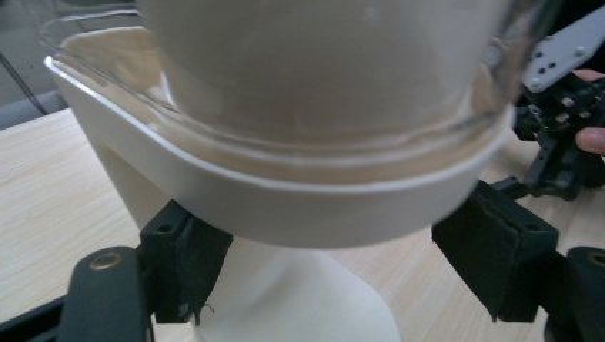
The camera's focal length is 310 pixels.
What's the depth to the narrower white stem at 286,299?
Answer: 8.6 inches
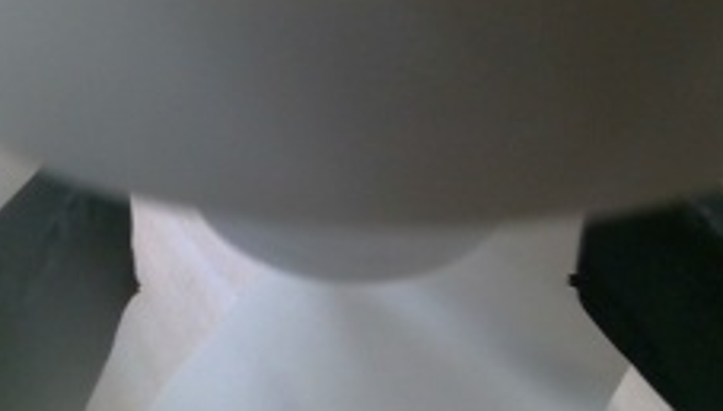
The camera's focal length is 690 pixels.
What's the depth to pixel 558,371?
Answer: 7.8 inches
